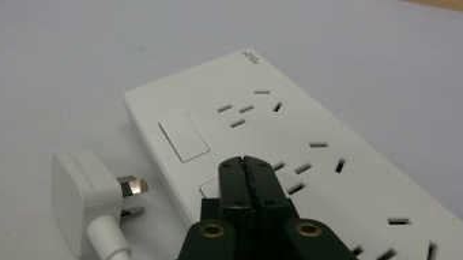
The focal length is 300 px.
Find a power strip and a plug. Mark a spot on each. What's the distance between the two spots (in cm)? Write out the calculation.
Power strip: at (226, 110), depth: about 14.8 cm
Plug: at (89, 192), depth: about 10.6 cm
Difference across the image: about 6.3 cm
Depth difference = 14.8 - 10.6 = 4.2 cm
Straight-line distance = sqrt(difference across the image^2 + depth difference^2) = sqrt(6.3^2 + 4.2^2) = 7.6 cm
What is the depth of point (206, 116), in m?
0.146
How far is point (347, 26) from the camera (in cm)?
23.9
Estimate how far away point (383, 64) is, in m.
0.206
